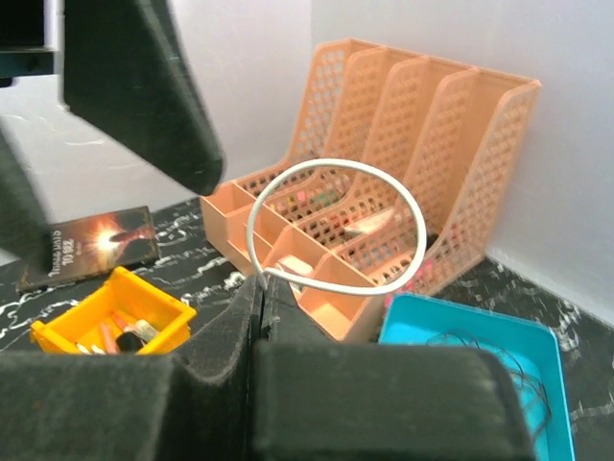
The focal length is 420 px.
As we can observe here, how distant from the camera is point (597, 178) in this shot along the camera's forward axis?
0.538 metres

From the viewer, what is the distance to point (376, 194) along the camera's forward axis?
0.689 m

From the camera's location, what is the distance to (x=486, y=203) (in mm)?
586

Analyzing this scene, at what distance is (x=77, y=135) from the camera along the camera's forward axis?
667 millimetres

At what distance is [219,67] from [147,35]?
697 millimetres

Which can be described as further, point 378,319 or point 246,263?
point 246,263

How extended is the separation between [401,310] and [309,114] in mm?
373

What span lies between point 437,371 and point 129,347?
512 mm

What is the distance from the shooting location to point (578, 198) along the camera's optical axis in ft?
1.842

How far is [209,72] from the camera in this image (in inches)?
29.76

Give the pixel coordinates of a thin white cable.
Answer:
(342, 163)

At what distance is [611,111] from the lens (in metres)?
0.504

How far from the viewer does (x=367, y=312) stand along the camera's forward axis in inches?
19.36

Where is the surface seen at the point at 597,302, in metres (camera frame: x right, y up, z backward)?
(0.395, -0.098, -0.580)

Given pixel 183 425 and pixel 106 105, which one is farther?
pixel 106 105

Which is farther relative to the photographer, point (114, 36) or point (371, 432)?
point (114, 36)

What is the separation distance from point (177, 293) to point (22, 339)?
0.676ft

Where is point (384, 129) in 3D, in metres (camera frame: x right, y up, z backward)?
(0.113, 0.149, -0.619)
